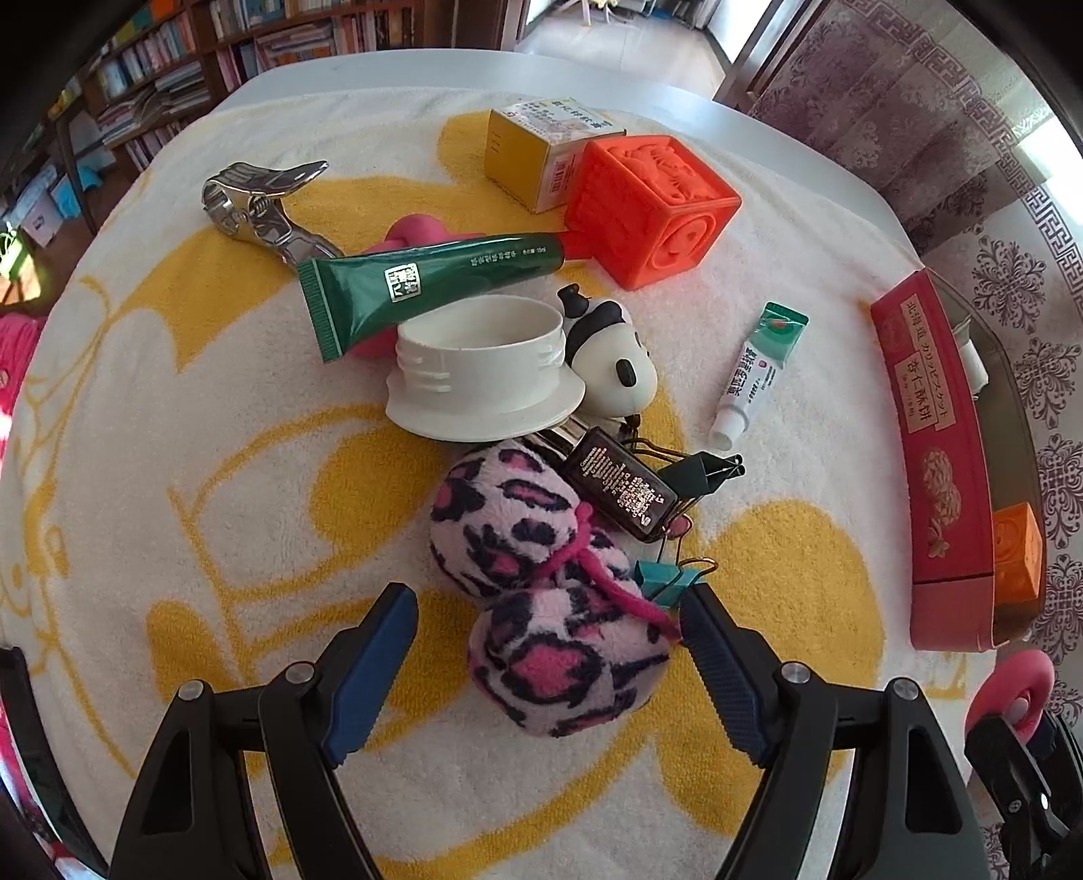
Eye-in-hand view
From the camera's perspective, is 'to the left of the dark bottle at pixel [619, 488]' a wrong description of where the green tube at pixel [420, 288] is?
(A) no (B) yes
(A) no
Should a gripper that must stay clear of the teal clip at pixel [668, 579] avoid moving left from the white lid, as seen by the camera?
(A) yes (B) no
(B) no
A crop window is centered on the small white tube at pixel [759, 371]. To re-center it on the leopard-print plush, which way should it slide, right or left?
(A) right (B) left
(B) left
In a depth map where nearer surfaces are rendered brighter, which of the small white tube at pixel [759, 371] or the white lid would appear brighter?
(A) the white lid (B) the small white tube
(A) the white lid
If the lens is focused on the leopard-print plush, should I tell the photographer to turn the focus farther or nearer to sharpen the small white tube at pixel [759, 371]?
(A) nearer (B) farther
(B) farther
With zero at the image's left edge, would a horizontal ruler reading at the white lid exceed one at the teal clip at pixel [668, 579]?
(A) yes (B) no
(B) no
